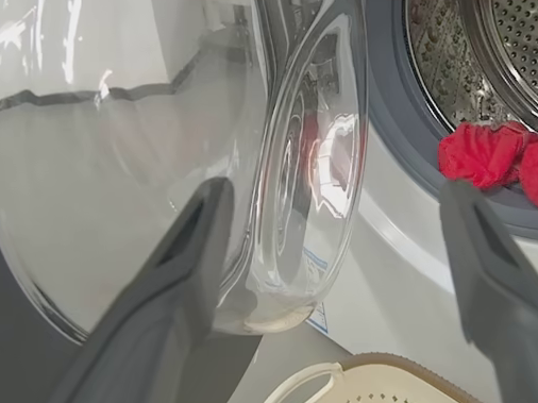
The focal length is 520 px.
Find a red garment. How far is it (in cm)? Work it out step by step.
Position in the image: (477, 150)
Endpoints: (438, 157), (519, 155)
Span in pixels = sqrt((519 - 438)^2 + (157 - 155)^2) = 81 px
Physical span: about 7.2 cm
Distance from the camera = focal length * physical span / span in pixels = 520 * 7.2 / 81 = 46.2 cm
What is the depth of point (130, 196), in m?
0.243
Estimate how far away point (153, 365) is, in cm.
7.0
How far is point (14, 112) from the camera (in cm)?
20.0
